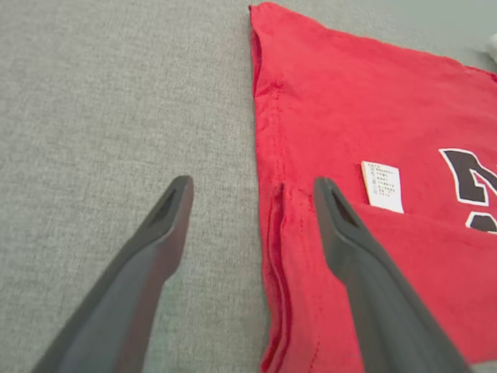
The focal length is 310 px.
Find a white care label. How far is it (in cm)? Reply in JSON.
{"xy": [381, 174], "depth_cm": 19.0}
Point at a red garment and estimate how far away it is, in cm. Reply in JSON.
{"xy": [365, 100], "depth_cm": 22.6}
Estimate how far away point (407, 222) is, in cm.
17.9
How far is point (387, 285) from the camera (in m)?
0.07
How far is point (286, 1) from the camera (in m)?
0.28
